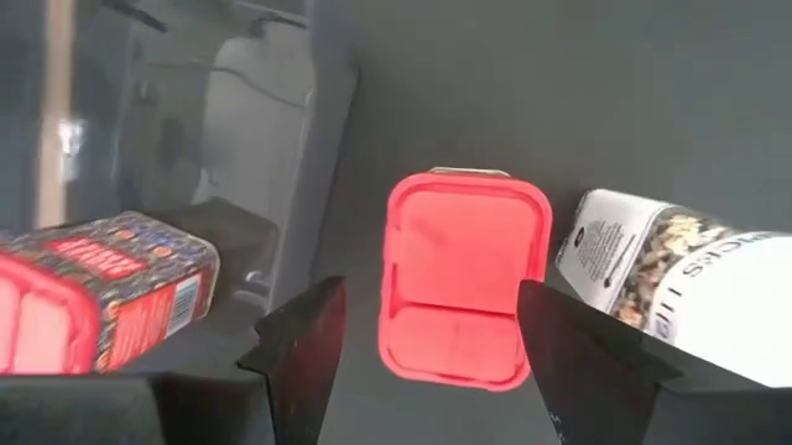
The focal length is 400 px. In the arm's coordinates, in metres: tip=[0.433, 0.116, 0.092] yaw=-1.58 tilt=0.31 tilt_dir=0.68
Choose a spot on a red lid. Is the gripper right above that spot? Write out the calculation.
Red lid: at (468, 220)
Spot straight below the gripper: (439, 281)
Offset right in the picture ≈ 0.008 m
Offset up in the picture ≈ 0.019 m
Picture right, in the arm's axes = (cos(yaw), sin(yaw)) = (cos(-1.58), sin(-1.58)) = (-0.009, -1.000)
Picture up, in the arm's axes = (-sin(yaw), cos(yaw)) = (1.000, -0.009)
Move = offset right × picture right + offset up × picture up = 0.008 × (-0.009, -1.000) + 0.019 × (1.000, -0.009) = (0.019, -0.008) m
Target = tip + move = (0.433, 0.116) + (0.019, -0.008) = (0.452, 0.108) m
Length of the move = √(0.019² + (-0.008)²) = 0.021 m
Lined up (within 0.02 m)? 0.021 ≥ 0.02, so no
